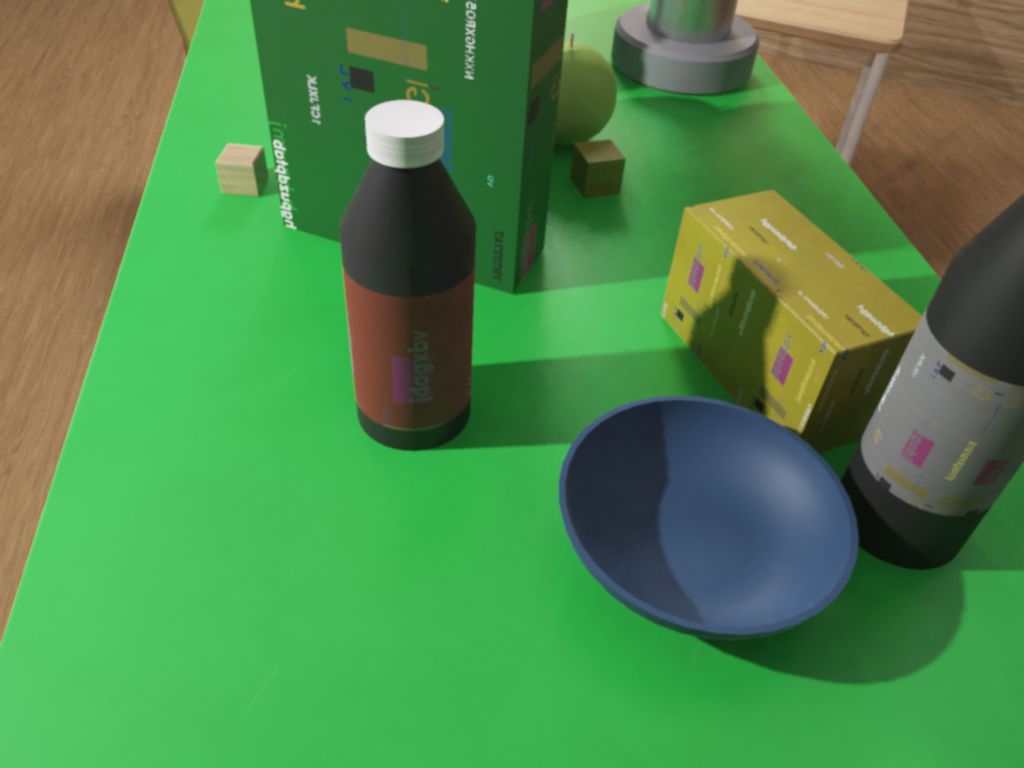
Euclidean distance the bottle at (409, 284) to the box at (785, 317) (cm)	18
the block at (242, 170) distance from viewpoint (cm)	57
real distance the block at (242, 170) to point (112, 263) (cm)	144
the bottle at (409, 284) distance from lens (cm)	35
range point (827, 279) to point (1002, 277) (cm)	12
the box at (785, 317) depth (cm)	41
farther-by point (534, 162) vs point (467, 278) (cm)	11
